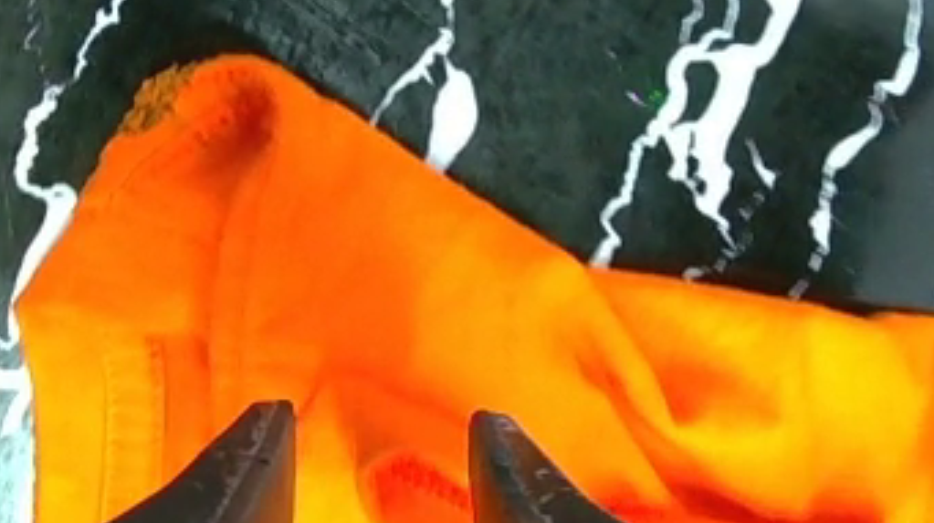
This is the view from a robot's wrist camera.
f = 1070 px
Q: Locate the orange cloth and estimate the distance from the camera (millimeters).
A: <338, 269>, 182 mm
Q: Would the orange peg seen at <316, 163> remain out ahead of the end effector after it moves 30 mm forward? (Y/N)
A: I can't answer that: there isn't an orange peg in the photo.
